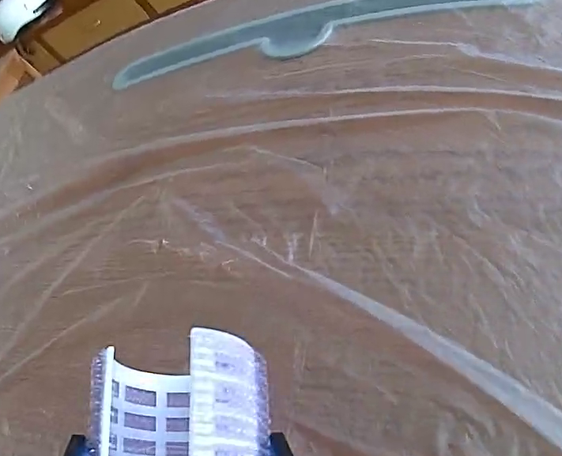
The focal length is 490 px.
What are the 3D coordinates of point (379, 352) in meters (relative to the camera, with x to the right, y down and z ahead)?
(0.029, 0.034, 0.136)

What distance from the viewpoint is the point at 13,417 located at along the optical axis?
0.581ft

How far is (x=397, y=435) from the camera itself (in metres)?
0.119

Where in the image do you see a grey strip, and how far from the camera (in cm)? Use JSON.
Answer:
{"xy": [322, 20], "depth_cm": 24.2}

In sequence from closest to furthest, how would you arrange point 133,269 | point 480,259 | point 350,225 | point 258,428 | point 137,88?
point 258,428
point 480,259
point 350,225
point 133,269
point 137,88

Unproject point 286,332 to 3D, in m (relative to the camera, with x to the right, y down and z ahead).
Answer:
(0.002, 0.033, 0.151)

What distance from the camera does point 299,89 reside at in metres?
0.216

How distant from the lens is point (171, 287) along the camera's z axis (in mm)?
181

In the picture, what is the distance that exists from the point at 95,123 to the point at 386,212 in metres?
0.201

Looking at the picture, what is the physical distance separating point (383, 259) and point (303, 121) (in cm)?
7.8

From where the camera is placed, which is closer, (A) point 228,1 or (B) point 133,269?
(B) point 133,269

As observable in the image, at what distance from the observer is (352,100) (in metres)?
0.199

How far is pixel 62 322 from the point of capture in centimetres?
19.7

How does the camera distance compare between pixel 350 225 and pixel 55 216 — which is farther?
pixel 55 216

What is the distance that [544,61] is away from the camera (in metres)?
0.171

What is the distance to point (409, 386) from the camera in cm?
12.6

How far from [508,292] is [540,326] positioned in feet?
0.046

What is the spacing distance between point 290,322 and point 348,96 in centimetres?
10.3
